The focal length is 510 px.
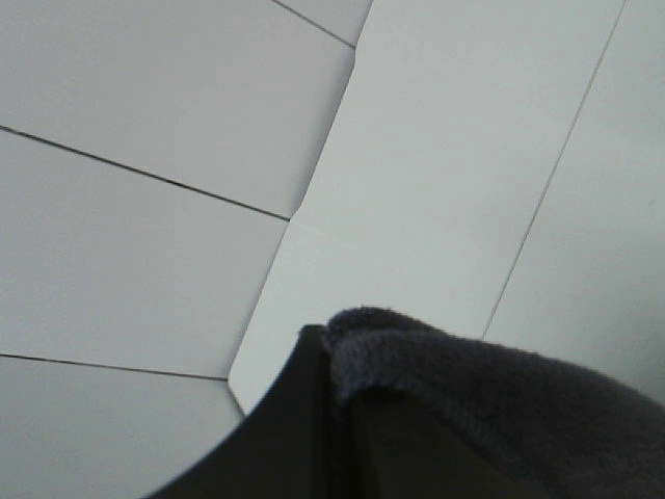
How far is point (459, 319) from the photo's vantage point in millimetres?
707

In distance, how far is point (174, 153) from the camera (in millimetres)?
991

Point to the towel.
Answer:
(500,416)

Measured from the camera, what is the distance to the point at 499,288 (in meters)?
0.670

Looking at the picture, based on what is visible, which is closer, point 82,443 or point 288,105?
point 82,443

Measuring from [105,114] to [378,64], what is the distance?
52.7 cm

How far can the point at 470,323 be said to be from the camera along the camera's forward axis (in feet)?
2.269

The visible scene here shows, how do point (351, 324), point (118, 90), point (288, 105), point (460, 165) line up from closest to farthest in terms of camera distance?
point (351, 324) < point (460, 165) < point (118, 90) < point (288, 105)

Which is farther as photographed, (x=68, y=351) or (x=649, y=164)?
(x=68, y=351)

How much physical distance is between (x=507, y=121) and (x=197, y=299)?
0.727 m

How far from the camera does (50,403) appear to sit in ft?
3.013

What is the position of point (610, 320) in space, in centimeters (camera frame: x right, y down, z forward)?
(29.7, 9.9, 54.8)

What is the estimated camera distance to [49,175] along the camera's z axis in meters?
0.914

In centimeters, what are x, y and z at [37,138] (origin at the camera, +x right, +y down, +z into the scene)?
(-50.3, -15.1, 89.0)

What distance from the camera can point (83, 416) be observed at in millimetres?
919

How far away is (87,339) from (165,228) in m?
0.272

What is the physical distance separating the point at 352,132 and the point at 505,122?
14.88 inches

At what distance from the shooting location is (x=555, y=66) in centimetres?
69.1
